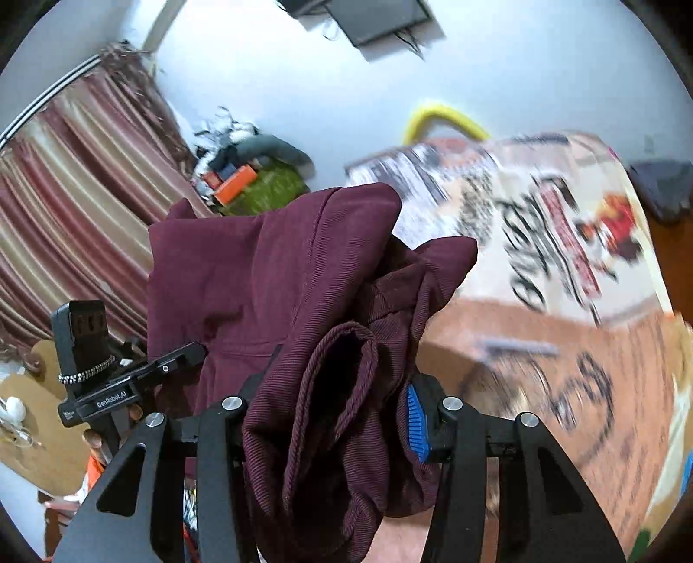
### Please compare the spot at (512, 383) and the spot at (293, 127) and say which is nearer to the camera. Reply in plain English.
The spot at (512, 383) is closer to the camera.

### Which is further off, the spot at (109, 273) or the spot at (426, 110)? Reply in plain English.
The spot at (109, 273) is farther.

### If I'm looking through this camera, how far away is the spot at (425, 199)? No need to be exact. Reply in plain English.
About 56 centimetres from the camera.

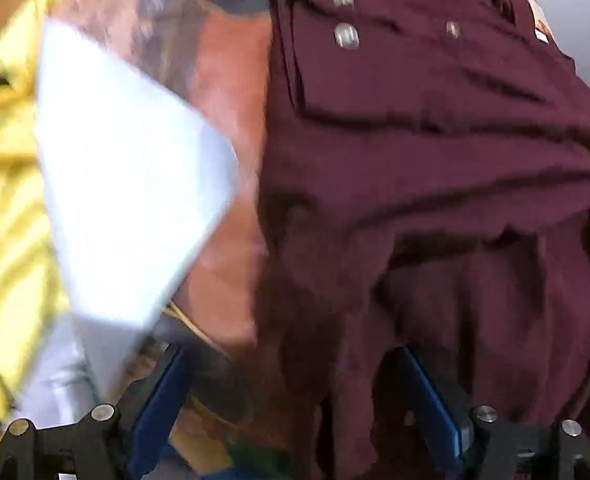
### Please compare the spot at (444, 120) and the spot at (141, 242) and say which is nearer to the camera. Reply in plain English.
The spot at (141, 242) is closer to the camera.

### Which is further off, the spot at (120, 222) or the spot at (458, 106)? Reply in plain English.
The spot at (458, 106) is farther.

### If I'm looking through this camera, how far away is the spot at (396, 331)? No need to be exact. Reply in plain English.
About 11 centimetres from the camera.

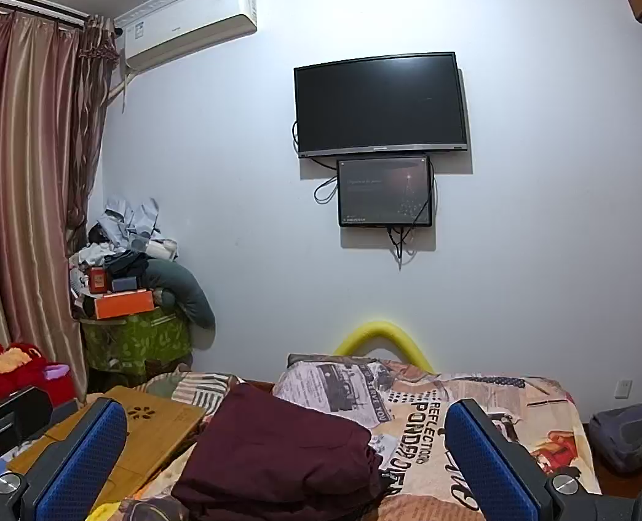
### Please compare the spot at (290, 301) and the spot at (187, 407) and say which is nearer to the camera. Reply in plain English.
The spot at (187, 407) is closer to the camera.

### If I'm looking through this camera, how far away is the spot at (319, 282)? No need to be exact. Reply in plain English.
About 173 centimetres from the camera.

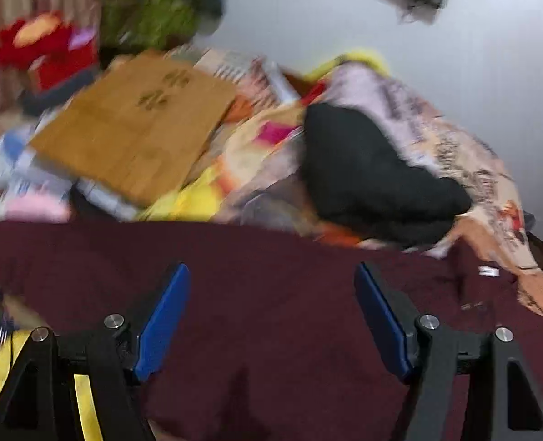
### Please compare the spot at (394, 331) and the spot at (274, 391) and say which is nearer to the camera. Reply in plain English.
The spot at (394, 331) is closer to the camera.

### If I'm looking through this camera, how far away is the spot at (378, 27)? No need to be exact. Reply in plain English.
About 108 centimetres from the camera.

